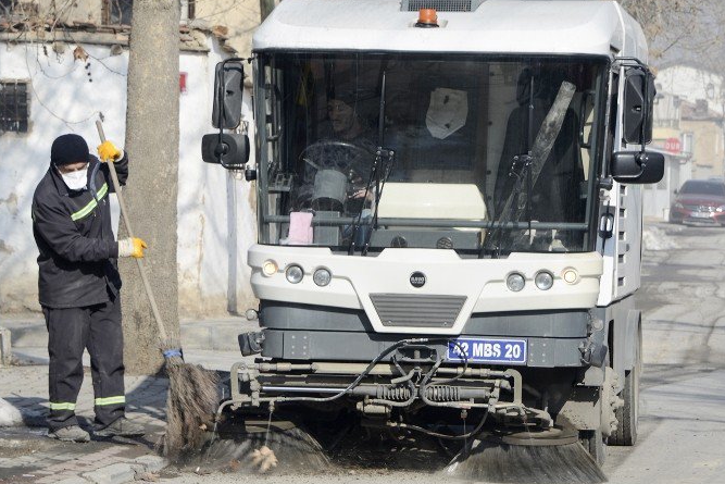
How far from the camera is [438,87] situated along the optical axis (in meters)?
8.57

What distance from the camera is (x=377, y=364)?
830 centimetres

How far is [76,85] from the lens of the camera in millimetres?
17501

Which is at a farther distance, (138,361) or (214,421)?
(138,361)

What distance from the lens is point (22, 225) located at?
57.7ft

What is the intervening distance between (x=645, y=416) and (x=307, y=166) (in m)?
4.51

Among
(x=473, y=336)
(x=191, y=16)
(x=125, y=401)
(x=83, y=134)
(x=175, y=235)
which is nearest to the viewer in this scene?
(x=473, y=336)

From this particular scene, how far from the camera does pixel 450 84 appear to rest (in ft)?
28.1

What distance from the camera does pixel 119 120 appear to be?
1762 centimetres

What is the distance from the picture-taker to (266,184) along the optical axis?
28.7 ft

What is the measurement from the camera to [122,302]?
1222cm

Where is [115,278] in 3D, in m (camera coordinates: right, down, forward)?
(-1.60, 0.24, 9.39)

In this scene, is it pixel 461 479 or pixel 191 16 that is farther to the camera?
pixel 191 16

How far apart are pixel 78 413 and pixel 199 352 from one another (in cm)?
485

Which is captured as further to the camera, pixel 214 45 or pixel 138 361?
pixel 214 45

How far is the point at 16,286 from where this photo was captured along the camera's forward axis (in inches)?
688

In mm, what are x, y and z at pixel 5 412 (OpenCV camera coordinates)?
(-2380, 1139, 9658)

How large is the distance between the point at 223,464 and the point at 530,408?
186 cm

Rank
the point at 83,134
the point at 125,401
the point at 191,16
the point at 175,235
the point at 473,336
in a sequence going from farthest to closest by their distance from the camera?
1. the point at 191,16
2. the point at 83,134
3. the point at 175,235
4. the point at 125,401
5. the point at 473,336

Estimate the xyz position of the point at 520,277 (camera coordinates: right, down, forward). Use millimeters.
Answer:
(896, 203, 8267)

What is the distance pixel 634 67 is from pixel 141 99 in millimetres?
4849

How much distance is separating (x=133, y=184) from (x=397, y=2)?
3.84 metres

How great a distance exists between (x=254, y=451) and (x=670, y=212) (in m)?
43.5
